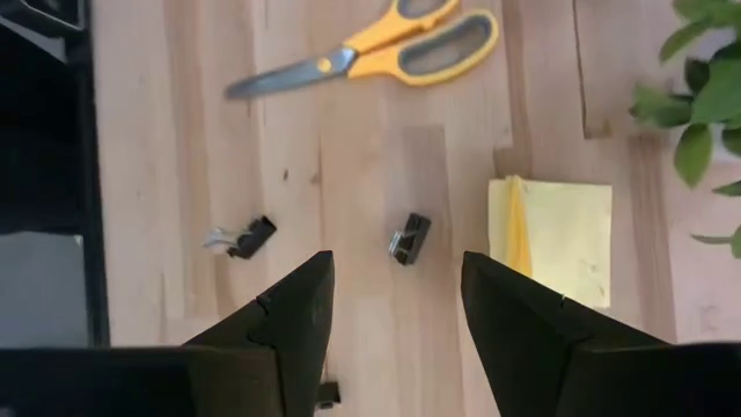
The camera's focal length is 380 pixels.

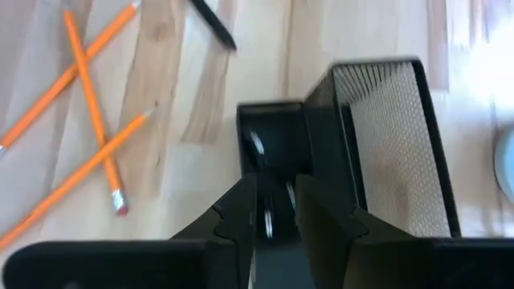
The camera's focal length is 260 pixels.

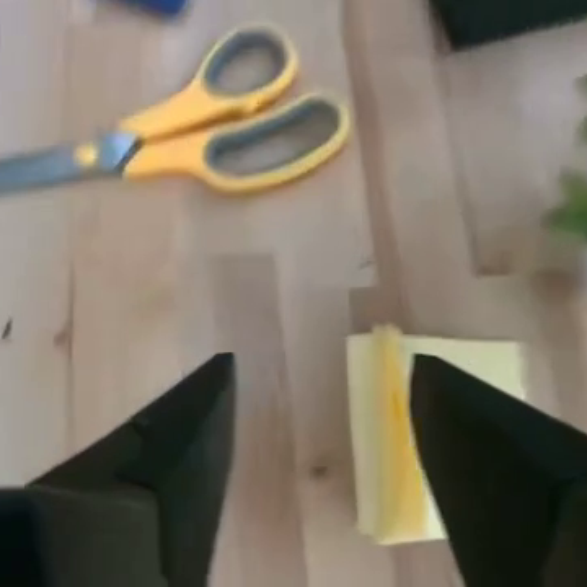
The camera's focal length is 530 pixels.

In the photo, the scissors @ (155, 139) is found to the left of the gripper.
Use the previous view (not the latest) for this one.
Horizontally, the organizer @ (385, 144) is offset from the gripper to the right.
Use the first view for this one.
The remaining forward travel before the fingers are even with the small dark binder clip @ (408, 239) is 5.5 in.
